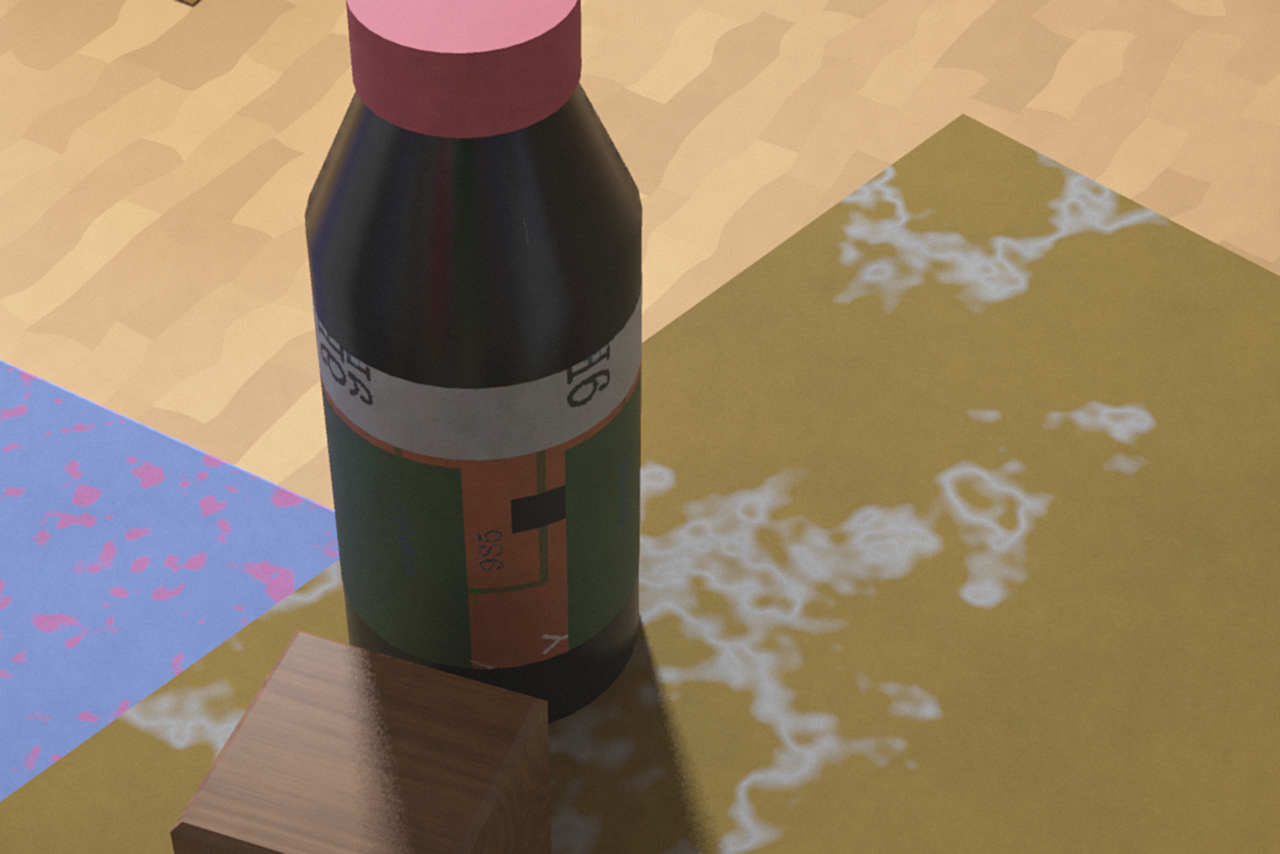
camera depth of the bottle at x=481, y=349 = 33.9 centimeters
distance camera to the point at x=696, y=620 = 41.0 centimeters
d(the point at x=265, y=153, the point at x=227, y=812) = 172.3 centimeters
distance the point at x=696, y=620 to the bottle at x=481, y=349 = 8.7 centimeters
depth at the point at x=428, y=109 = 32.3 centimeters
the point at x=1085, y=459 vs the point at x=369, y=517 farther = The point at x=1085, y=459
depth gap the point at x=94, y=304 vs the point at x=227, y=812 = 155.2 centimeters
